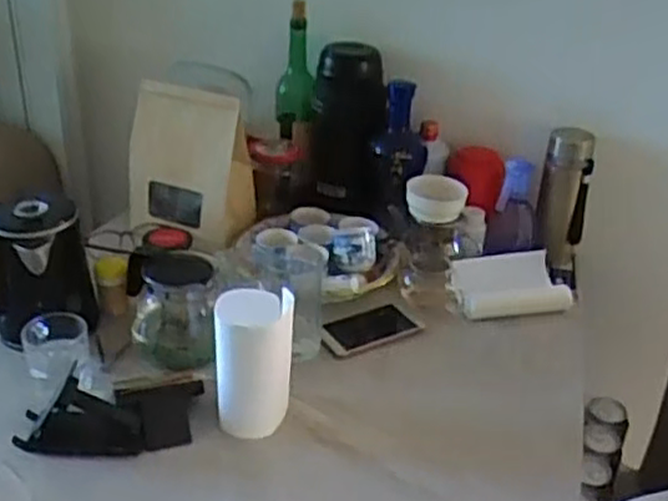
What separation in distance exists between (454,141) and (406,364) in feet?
1.29

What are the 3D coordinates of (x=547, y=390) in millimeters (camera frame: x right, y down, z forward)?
(288, 189, 1083)

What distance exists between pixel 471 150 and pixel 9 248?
654 millimetres

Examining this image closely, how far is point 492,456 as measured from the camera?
0.96m

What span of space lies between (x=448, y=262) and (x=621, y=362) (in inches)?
11.09

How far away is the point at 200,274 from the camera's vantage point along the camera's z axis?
3.249ft

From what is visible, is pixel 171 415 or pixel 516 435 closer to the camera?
pixel 171 415

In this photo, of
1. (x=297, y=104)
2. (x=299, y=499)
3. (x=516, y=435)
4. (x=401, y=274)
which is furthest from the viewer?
(x=297, y=104)

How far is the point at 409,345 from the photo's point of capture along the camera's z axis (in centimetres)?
105.5

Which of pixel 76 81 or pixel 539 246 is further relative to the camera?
pixel 76 81

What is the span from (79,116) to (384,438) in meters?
0.90

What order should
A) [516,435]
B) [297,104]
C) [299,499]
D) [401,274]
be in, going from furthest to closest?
[297,104] > [401,274] > [516,435] > [299,499]

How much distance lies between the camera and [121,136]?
59.05 inches

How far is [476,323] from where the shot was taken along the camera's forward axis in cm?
109.8

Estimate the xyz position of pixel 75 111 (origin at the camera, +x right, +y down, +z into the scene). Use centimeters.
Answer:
(-47.3, -25.4, 147.3)

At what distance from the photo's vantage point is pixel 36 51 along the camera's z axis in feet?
4.54

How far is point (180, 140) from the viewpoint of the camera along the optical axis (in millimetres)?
1161

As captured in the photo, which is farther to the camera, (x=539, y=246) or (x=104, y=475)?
(x=539, y=246)

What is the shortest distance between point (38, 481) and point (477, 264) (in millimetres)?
632

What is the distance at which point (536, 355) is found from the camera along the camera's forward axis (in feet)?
3.64

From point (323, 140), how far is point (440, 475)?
58.5 cm

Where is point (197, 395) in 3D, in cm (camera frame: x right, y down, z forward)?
(-15.0, 16.0, 88.7)

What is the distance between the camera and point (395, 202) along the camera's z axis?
1.17m
